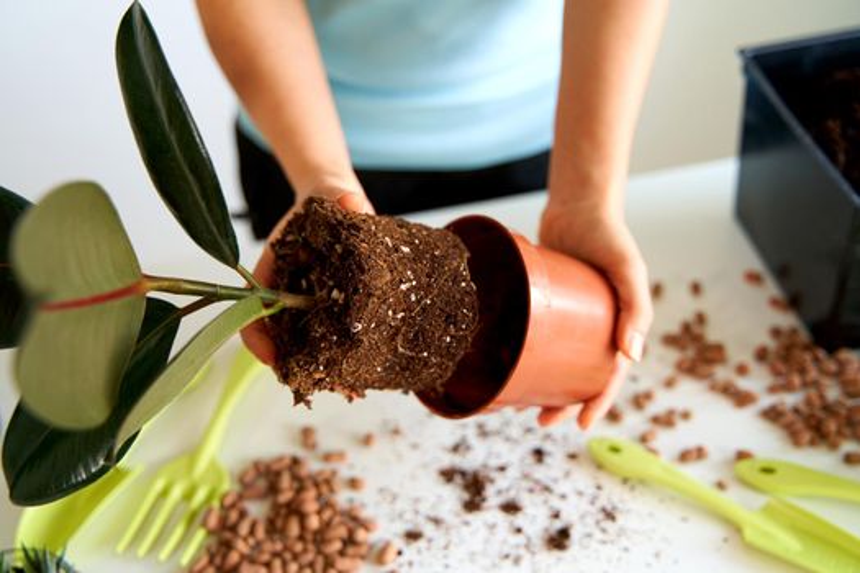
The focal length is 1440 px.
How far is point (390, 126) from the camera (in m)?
1.109
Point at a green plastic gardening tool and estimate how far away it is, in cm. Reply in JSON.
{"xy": [190, 478], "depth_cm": 98.2}
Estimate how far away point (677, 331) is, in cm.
107.4
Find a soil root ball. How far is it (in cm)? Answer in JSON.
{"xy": [371, 303], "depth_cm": 77.2}
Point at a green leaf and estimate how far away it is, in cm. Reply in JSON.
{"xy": [84, 333], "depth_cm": 62.3}
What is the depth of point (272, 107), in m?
0.962
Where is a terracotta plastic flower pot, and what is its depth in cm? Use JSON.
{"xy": [528, 328], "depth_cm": 84.8}
